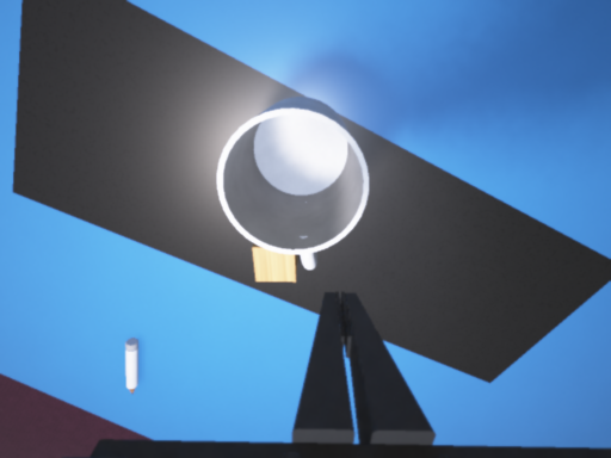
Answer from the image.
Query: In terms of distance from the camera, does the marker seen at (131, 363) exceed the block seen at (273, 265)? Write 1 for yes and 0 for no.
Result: 1
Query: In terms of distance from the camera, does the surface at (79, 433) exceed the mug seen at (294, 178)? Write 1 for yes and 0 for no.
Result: 1
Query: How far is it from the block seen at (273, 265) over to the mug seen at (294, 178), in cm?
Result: approximately 8.5 cm
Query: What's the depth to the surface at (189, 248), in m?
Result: approximately 0.334 m
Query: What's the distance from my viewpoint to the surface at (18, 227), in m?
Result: approximately 0.328 m
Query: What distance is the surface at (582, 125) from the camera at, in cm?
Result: approximately 26.6 cm
